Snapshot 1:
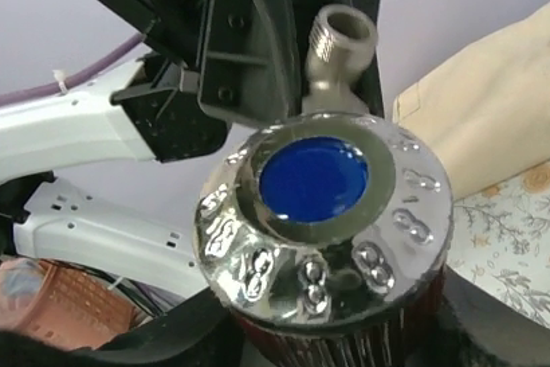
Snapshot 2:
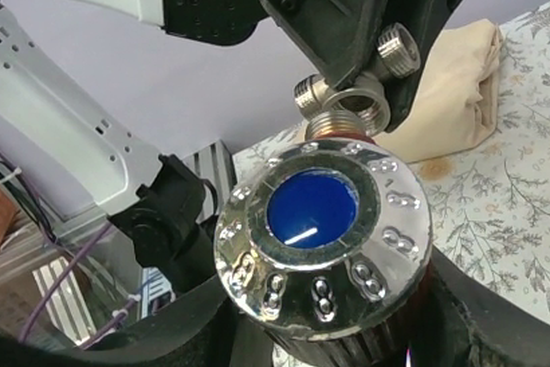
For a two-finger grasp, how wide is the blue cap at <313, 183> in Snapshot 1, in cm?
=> 2 centimeters
